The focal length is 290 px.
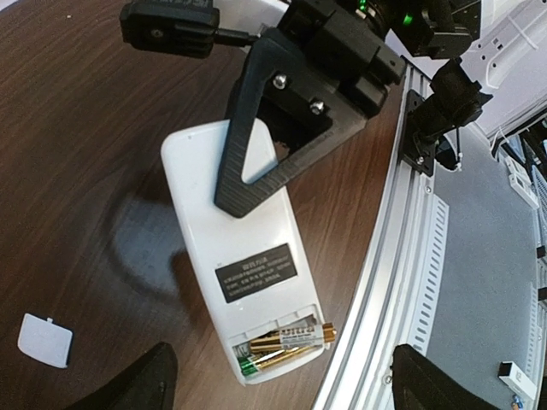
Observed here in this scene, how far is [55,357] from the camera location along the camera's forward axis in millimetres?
167

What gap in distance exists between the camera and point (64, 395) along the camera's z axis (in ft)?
0.527

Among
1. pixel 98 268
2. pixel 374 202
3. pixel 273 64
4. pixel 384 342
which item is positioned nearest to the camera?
pixel 273 64

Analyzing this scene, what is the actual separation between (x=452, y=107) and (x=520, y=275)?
1.259ft

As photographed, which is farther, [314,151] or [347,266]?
[347,266]

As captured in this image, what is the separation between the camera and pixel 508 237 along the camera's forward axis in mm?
462

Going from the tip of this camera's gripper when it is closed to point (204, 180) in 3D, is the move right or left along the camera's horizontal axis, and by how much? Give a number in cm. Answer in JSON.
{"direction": "left", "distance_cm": 3.5}

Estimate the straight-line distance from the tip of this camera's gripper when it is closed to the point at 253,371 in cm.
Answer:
4.8

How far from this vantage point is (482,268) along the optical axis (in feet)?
1.281

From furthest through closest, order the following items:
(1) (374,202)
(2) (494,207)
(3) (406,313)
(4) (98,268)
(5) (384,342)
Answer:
(2) (494,207) → (1) (374,202) → (3) (406,313) → (5) (384,342) → (4) (98,268)

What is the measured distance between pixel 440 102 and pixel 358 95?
347mm

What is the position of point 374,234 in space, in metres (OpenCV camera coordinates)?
(0.112, 0.025, 0.331)

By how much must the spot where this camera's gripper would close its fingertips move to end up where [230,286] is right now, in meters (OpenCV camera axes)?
(-0.024, -0.020, 0.033)

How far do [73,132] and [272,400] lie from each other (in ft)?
1.086

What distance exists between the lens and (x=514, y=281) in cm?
42.4

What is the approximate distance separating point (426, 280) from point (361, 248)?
11.2 centimetres

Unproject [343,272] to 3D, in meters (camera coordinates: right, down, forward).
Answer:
(0.066, 0.062, 0.297)

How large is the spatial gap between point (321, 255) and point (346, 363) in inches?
4.59

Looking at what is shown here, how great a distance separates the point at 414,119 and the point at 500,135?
335 mm

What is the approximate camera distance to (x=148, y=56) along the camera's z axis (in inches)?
12.12

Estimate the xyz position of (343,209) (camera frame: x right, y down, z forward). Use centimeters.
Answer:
(7.2, -0.4, 32.7)

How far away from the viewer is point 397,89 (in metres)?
0.480

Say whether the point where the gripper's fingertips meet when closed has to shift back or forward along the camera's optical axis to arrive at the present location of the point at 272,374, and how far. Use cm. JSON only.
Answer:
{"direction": "forward", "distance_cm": 3.8}

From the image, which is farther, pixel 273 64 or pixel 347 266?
pixel 347 266

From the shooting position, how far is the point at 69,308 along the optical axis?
0.190 meters

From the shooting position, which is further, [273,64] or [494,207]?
[494,207]

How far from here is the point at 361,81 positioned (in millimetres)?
120
